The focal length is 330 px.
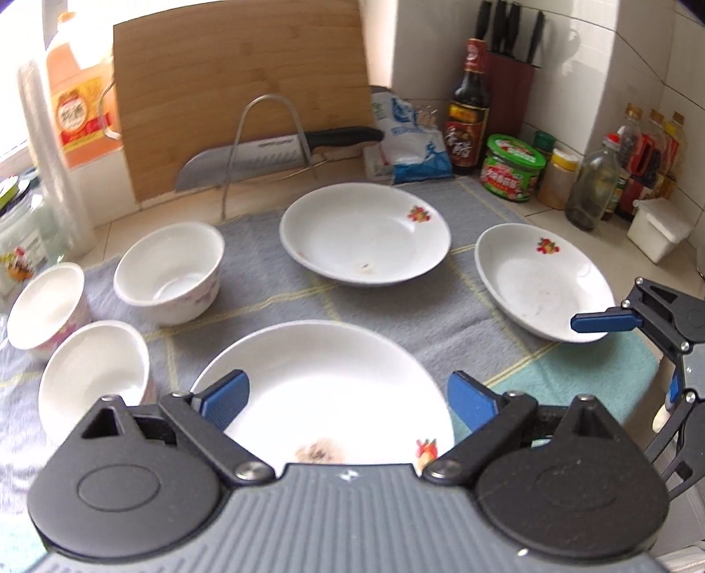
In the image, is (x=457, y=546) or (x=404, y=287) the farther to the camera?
(x=404, y=287)

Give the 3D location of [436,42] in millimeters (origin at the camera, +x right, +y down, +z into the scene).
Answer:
(157, -444, 440)

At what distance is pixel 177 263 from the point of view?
0.315 meters

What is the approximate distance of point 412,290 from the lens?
32.6cm

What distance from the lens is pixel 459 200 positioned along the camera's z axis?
46.0 centimetres

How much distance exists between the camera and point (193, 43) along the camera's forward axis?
11.36 inches

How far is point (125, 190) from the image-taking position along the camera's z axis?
1.306 feet

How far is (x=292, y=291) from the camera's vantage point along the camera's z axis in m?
0.321

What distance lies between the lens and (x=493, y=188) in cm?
48.4

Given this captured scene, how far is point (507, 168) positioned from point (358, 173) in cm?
24.2

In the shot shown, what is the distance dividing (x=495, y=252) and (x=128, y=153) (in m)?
0.462

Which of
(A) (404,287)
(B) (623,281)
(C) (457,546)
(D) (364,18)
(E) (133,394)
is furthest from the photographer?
(D) (364,18)

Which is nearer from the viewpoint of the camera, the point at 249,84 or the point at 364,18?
the point at 249,84

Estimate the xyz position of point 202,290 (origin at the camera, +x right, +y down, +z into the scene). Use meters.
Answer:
(-0.124, -0.002, 0.261)

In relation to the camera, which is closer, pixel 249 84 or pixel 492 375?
pixel 492 375

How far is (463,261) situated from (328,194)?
0.182m

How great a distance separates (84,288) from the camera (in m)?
0.248

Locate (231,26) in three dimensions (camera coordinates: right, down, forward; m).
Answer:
(-0.150, -0.344, 0.299)

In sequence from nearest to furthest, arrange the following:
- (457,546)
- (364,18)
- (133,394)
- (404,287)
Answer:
(457,546), (133,394), (404,287), (364,18)

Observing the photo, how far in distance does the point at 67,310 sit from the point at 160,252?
14.5 centimetres

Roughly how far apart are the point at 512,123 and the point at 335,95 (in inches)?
13.28

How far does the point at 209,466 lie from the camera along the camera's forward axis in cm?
6.3

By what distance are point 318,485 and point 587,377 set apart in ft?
1.043
